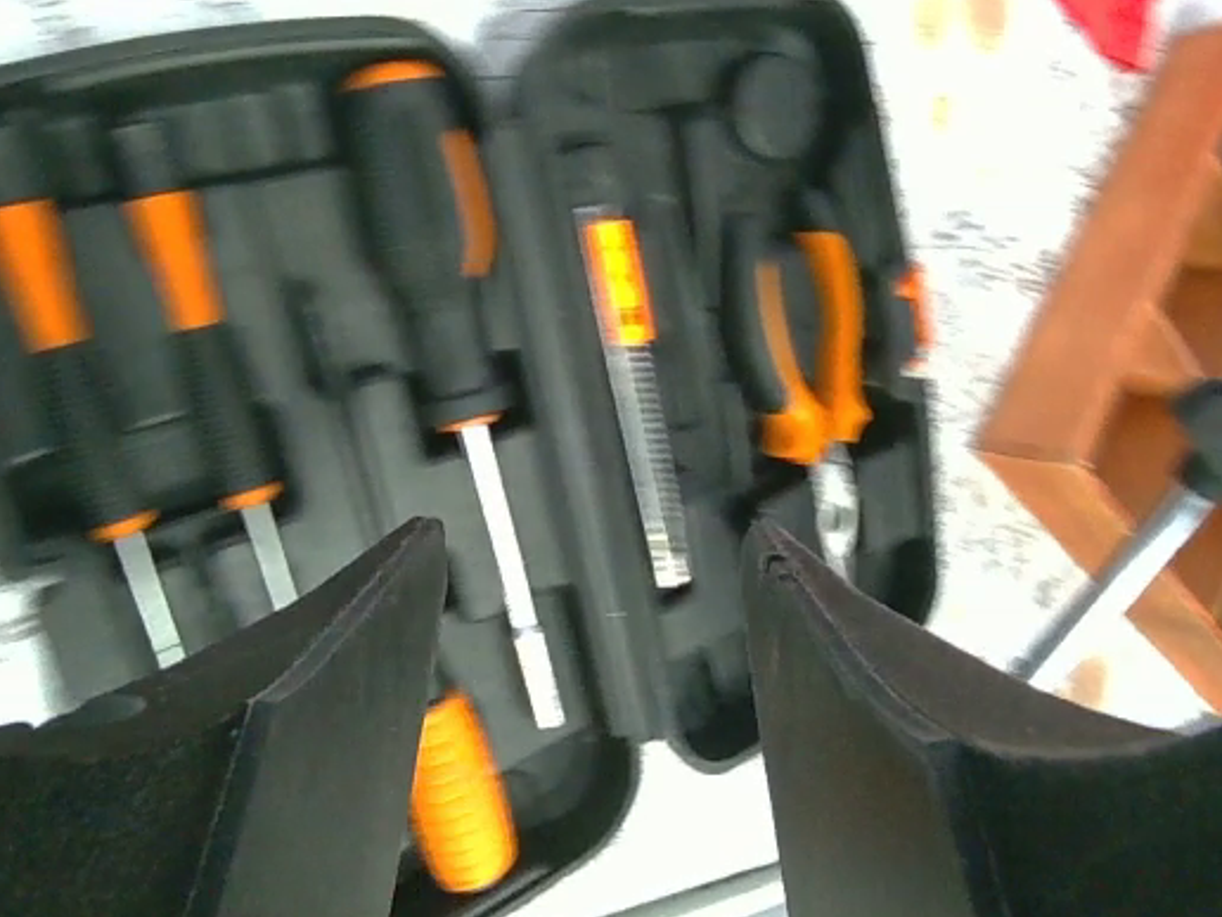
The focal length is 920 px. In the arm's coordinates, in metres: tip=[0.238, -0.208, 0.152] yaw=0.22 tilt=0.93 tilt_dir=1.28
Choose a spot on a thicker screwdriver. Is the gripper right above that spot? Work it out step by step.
Thicker screwdriver: at (429, 226)
Spot straight below the gripper: (357, 459)
Error right in the image: about 0.019 m
Error up in the image: about 0.061 m
Image right, in the arm's axes = (cos(yaw), sin(yaw)) = (cos(0.22), sin(0.22)) = (0.976, 0.218)
Image up, in the arm's axes = (-sin(yaw), cos(yaw)) = (-0.218, 0.976)
Move = error right * image right + error up * image up = 0.019 * (0.976, 0.218) + 0.061 * (-0.218, 0.976) = (0.005, 0.064) m
New position = tip + move = (0.238, -0.208) + (0.005, 0.064) = (0.243, -0.144) m
Length of the move = sqrt(0.005^2 + 0.064^2) = 0.064 m
Lined up (within 0.02 m)? 0.064 >= 0.02, so no
